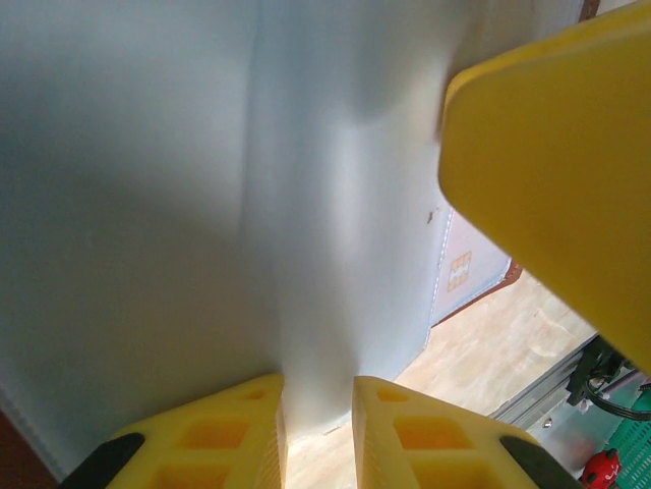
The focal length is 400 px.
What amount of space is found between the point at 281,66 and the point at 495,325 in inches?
6.10

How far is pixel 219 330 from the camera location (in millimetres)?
81

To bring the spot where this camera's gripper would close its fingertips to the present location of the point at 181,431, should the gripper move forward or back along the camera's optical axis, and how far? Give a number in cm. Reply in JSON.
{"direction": "back", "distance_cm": 2.7}

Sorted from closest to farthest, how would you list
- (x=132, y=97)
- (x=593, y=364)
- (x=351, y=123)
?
1. (x=132, y=97)
2. (x=351, y=123)
3. (x=593, y=364)

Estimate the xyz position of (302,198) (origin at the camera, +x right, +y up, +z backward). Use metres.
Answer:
(-0.003, 0.010, -0.077)

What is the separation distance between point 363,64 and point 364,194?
26mm

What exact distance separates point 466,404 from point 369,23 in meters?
0.192

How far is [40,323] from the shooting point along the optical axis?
6.2 cm

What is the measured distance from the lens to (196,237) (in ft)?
0.226

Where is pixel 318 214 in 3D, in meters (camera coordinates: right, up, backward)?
(0.000, 0.007, -0.081)

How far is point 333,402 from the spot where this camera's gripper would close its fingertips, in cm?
2.8

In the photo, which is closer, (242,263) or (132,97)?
(132,97)

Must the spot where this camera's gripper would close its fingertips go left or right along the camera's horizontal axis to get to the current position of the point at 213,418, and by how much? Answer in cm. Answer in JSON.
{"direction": "left", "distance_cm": 2.0}

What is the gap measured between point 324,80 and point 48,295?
0.056 metres

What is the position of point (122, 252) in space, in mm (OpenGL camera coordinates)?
(-31, -1, -63)

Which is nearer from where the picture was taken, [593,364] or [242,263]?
[242,263]

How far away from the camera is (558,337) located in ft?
0.799

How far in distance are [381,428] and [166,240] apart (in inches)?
1.87

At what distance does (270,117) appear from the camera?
6.5 cm

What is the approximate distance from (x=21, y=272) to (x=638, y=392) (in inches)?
19.54

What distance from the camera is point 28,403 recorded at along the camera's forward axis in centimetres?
6.7

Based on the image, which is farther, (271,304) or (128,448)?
(271,304)

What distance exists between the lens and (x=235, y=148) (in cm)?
6.5

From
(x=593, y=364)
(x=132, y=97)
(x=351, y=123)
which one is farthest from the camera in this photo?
(x=593, y=364)

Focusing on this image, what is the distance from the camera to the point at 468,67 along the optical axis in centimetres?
8.4

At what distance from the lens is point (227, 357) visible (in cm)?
8.6

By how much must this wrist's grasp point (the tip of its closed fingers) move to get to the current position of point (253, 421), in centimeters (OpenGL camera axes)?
(-1.2, 0.4, 2.5)
